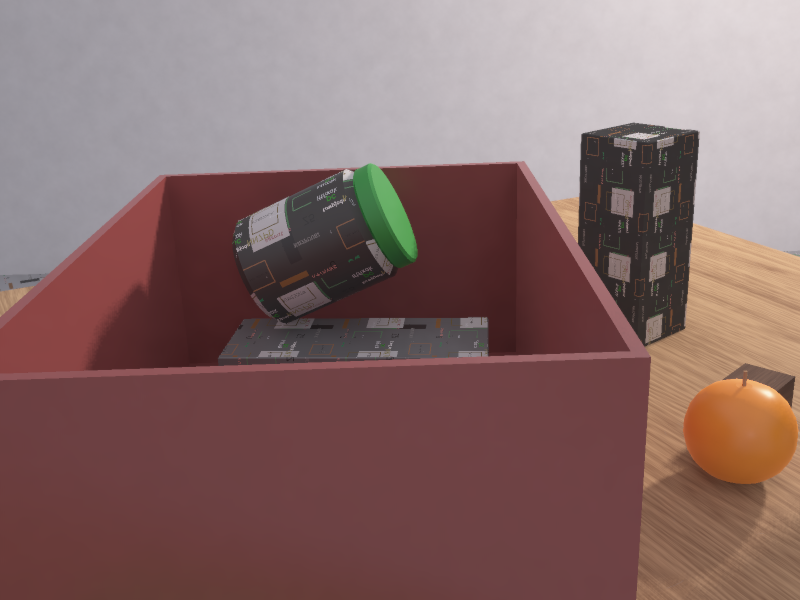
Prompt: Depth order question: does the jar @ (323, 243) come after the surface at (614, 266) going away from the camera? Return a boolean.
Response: False

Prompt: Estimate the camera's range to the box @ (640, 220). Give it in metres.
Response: 0.768 metres.

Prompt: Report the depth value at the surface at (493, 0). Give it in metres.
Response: 3.017 metres.

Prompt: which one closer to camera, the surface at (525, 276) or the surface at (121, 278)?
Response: The surface at (121, 278).

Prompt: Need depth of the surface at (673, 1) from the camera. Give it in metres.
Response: 3.009 metres.

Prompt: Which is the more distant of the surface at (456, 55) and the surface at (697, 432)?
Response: The surface at (456, 55).

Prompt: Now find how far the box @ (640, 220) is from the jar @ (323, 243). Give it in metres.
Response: 0.285 metres.

